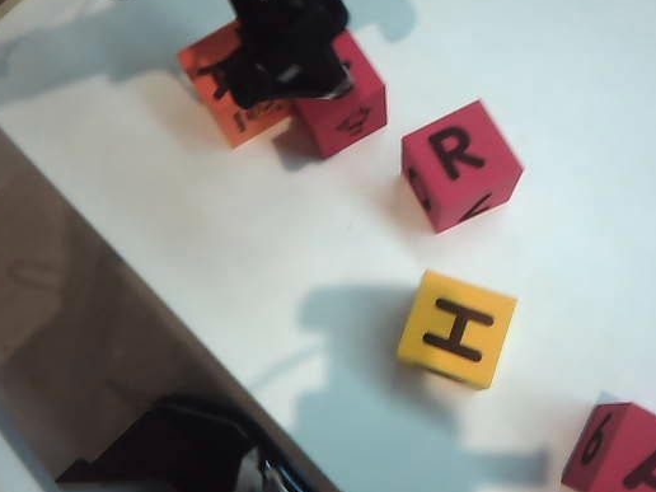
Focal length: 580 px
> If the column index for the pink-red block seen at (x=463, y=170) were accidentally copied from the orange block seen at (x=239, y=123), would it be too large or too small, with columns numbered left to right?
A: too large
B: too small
B
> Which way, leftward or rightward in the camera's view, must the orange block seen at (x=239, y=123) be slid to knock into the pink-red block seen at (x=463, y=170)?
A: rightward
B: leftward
A
